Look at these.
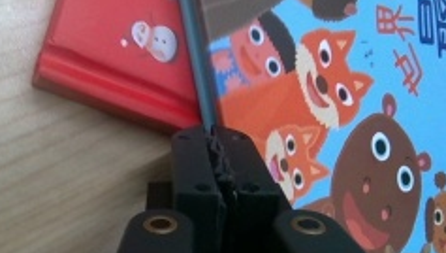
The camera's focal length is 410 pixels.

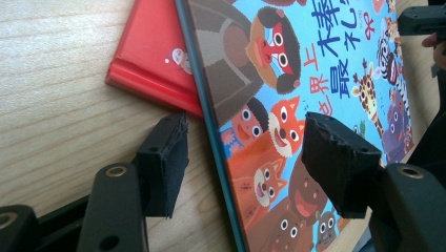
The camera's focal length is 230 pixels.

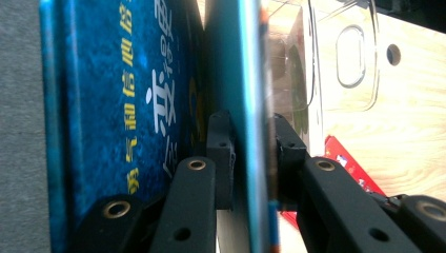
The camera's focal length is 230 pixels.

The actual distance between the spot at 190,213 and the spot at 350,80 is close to 0.316 m.
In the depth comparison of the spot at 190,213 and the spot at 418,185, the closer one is the spot at 190,213.
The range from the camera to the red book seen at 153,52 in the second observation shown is 0.088 m.
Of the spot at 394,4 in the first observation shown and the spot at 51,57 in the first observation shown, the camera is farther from the spot at 394,4 in the first observation shown.
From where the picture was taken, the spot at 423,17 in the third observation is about 1.345 m away.
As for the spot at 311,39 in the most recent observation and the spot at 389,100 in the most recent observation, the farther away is the spot at 389,100 in the most recent observation.
